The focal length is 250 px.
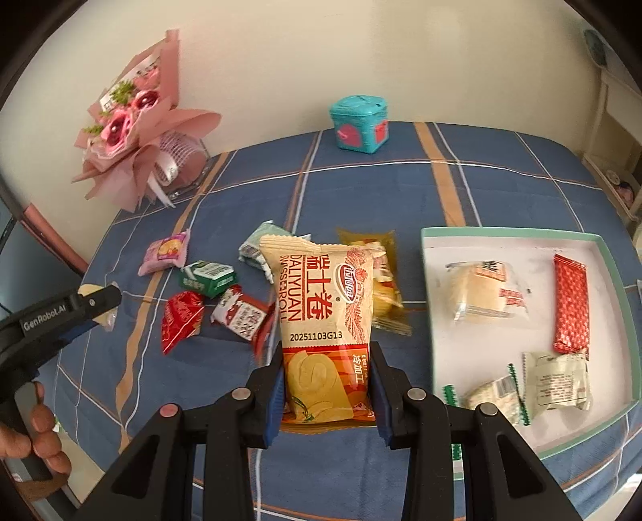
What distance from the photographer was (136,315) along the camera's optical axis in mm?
305

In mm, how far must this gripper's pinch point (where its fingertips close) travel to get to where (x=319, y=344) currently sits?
35

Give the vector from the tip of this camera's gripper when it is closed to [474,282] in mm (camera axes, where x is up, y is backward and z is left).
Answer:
(36, -39, -116)

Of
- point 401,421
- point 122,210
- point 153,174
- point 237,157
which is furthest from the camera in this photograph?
point 122,210

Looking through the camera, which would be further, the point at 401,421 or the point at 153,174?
the point at 153,174

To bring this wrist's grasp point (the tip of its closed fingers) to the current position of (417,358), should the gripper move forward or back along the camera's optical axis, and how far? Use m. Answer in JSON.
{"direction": "forward", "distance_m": 0.074}

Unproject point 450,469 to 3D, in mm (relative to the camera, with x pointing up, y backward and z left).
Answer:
(-46, -42, -31)

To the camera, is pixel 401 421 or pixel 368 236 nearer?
pixel 401 421

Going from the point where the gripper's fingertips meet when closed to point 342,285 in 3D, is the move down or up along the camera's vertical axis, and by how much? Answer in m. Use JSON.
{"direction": "up", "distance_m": 0.035}

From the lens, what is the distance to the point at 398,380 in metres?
0.08

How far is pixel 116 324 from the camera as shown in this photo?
0.31 metres

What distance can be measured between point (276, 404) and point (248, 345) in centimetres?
17.9

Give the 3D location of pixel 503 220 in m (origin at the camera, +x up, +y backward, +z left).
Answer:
(0.080, -0.251, -0.231)

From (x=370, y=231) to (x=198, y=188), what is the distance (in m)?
0.38

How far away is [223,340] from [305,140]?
15.90 inches

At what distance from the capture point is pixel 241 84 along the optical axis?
14.17 inches

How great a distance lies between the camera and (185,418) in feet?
0.22

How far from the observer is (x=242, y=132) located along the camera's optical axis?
0.46 meters

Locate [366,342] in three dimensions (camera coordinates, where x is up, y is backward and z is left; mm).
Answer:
(-25, -101, -17)

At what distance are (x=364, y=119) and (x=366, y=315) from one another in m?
0.34

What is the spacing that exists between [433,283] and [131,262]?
51.6 cm

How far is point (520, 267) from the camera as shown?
0.21m

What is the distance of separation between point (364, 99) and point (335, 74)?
0.362 ft

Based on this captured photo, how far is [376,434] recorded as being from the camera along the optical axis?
0.18m

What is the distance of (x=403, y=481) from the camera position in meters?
0.15

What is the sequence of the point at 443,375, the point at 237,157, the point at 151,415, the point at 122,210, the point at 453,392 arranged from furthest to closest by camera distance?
the point at 122,210, the point at 237,157, the point at 151,415, the point at 443,375, the point at 453,392
